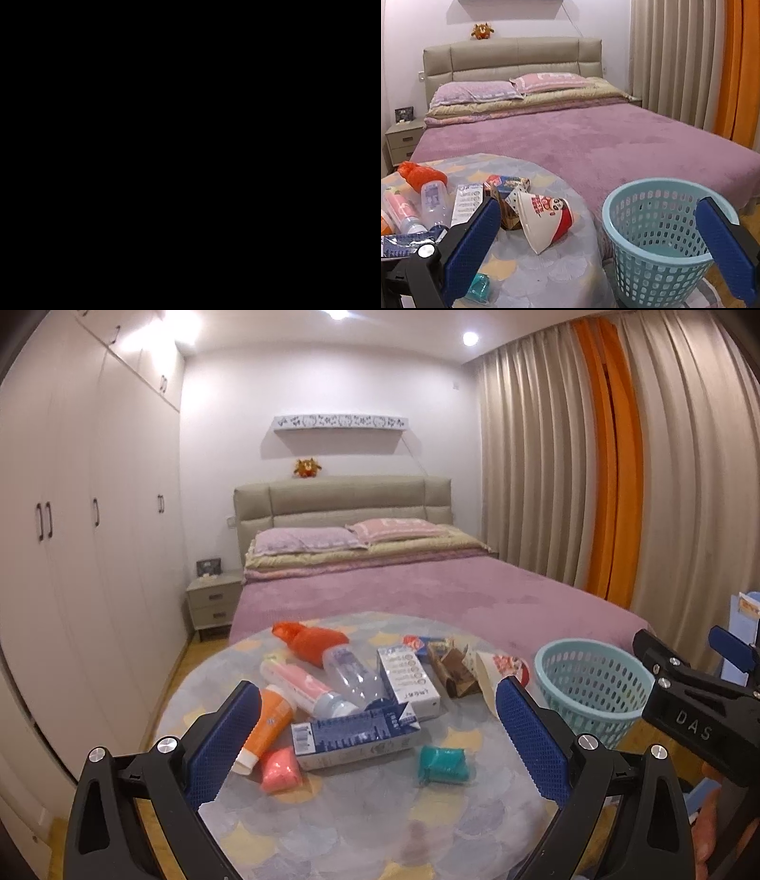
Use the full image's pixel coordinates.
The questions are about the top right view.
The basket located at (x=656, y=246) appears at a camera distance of 2 ft.
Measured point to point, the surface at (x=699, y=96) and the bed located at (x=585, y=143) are 4 ft apart.
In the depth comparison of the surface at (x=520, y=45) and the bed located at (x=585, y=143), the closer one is the bed located at (x=585, y=143).
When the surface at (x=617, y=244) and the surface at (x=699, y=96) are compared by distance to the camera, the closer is the surface at (x=617, y=244).
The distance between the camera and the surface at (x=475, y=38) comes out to 7 ft.
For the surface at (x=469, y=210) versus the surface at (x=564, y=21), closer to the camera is the surface at (x=469, y=210).
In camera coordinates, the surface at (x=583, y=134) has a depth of 4 ft.
